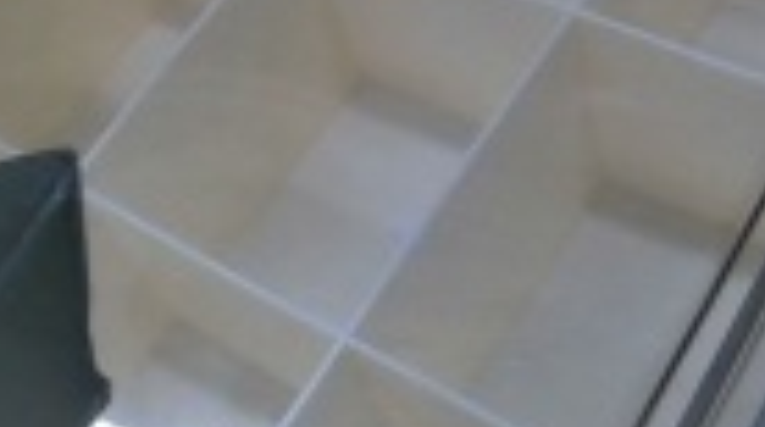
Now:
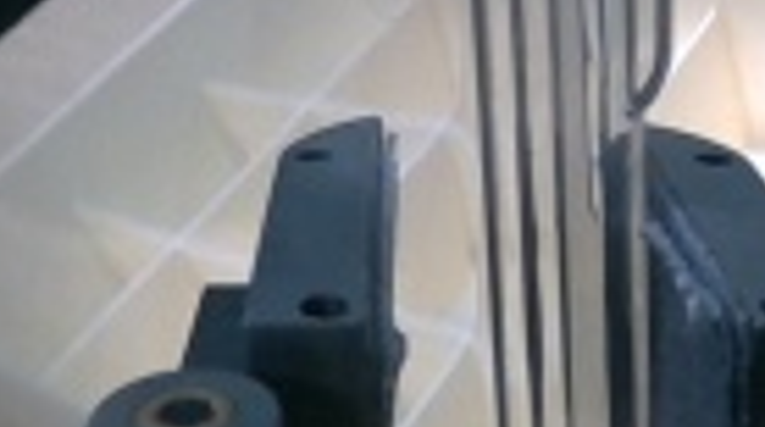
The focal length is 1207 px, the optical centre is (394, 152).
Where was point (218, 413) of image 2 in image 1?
on the gripper
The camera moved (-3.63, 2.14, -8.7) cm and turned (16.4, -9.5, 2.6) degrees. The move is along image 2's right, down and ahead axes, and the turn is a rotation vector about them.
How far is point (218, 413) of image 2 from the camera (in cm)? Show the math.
In image 1: it moves with the camera, so can't triangulate
Depth ≈ 7.1 cm
